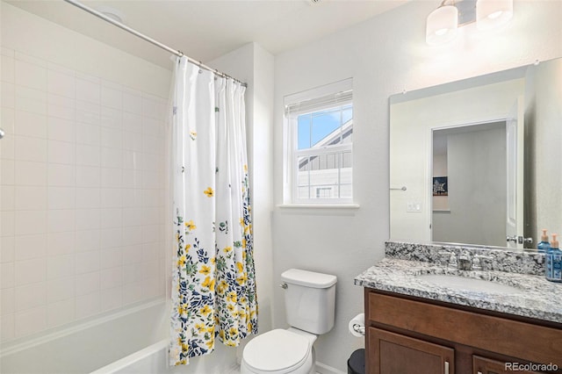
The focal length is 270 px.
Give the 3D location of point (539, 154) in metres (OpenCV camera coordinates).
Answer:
(1.26, -0.16, 1.32)

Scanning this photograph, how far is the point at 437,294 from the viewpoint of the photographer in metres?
1.08

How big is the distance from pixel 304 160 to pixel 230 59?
106 cm

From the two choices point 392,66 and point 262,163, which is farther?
point 262,163

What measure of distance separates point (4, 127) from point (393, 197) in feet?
8.15

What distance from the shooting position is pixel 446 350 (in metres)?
1.06

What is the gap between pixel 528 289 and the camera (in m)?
1.11

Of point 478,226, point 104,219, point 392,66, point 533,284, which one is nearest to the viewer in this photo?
point 533,284

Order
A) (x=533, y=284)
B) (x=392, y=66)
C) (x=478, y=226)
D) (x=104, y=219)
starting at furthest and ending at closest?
(x=104, y=219) → (x=392, y=66) → (x=478, y=226) → (x=533, y=284)

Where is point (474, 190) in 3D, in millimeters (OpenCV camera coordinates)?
(1072, 17, 1502)

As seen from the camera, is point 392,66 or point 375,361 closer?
point 375,361

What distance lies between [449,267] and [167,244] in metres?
1.64

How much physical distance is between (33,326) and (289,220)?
6.02ft

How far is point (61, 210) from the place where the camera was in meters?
1.92

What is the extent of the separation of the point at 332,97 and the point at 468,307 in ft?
5.12

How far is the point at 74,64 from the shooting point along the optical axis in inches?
79.2

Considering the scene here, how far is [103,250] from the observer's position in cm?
213

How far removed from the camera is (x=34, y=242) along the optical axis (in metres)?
1.80

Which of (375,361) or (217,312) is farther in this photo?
(217,312)

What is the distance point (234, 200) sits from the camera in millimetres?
1905

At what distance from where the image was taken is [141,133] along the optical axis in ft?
7.97

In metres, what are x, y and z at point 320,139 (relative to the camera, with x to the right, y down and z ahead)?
(0.32, -0.39, 2.19)

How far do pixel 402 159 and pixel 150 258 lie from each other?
2234mm
